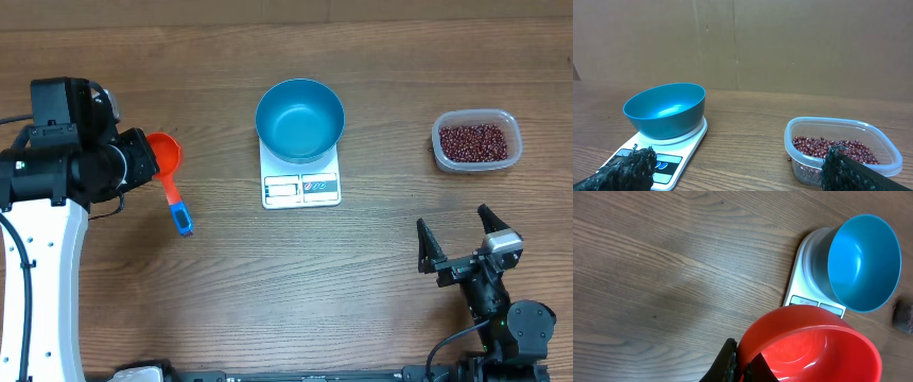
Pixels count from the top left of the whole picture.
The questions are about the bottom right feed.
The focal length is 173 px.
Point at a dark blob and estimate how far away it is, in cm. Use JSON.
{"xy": [904, 317], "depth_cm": 43.8}
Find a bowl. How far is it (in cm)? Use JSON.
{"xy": [862, 262], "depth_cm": 36.1}
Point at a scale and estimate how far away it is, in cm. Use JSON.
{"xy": [803, 270], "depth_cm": 34.6}
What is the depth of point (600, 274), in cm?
26.3
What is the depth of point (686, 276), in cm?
30.3
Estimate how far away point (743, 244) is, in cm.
33.1
